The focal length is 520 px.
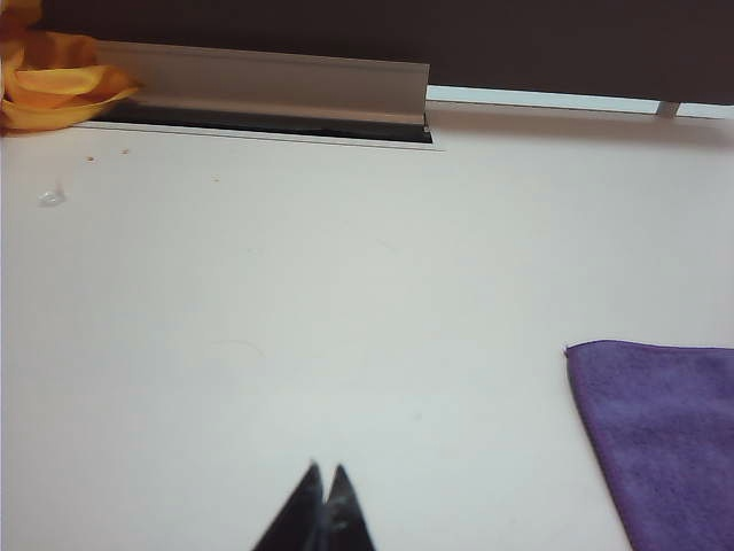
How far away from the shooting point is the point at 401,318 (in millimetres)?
317

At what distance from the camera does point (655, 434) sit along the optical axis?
25.8 centimetres

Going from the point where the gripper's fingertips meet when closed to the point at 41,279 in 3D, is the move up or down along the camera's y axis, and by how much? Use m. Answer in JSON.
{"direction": "up", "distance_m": 0.036}

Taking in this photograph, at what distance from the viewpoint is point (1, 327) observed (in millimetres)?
288

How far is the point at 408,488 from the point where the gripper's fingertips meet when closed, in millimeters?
145

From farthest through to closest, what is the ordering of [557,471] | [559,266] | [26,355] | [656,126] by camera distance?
[656,126] → [559,266] → [26,355] → [557,471]

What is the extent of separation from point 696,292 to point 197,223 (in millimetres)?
358

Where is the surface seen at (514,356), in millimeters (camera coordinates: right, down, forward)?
(78, 45, 297)

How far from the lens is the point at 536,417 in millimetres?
263

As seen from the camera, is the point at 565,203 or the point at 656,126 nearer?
the point at 565,203

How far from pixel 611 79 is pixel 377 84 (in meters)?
0.28

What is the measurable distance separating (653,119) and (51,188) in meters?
0.66

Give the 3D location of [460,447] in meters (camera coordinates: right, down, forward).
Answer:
(0.039, 0.080, 0.246)

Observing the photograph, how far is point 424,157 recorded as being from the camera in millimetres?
513

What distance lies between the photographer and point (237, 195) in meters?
0.43

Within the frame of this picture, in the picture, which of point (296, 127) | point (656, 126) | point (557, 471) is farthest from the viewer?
point (656, 126)

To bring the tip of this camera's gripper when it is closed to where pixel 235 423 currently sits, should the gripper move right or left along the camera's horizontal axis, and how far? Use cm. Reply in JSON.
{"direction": "left", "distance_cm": 5.8}

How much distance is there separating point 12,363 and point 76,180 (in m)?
0.21

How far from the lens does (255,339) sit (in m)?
0.29

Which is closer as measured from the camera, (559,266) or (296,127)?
(559,266)

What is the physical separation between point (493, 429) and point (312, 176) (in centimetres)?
29.1

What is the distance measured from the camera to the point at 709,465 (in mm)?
245

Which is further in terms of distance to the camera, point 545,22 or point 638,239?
point 545,22

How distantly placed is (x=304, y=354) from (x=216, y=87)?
425 millimetres

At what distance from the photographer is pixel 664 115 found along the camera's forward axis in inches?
26.14

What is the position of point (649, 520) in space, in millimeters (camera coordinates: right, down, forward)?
(116, 104, 222)

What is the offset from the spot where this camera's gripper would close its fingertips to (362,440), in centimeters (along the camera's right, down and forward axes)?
(0.3, 3.9, 15.1)
